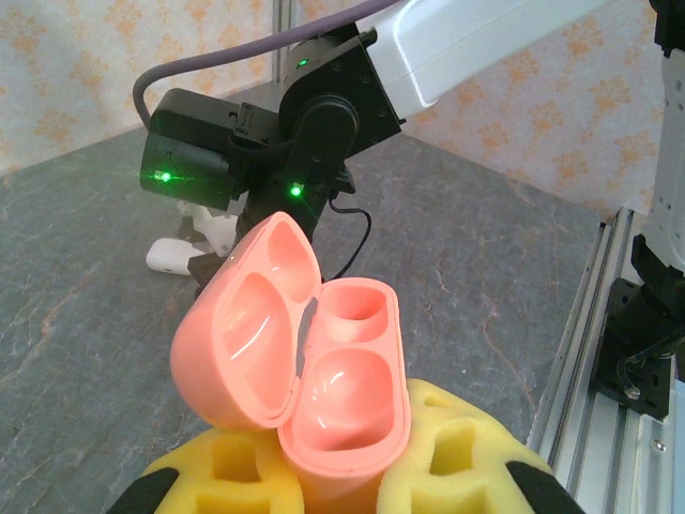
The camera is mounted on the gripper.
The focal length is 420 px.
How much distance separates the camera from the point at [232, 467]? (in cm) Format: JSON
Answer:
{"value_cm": 7}
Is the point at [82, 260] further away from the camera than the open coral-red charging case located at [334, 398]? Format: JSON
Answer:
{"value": true}
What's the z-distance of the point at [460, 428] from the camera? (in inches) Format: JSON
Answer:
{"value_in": 3}
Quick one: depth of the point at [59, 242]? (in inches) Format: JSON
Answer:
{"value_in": 19}
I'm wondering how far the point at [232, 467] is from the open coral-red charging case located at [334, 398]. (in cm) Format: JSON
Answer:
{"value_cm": 2}
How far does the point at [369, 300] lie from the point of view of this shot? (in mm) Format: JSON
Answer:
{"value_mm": 105}
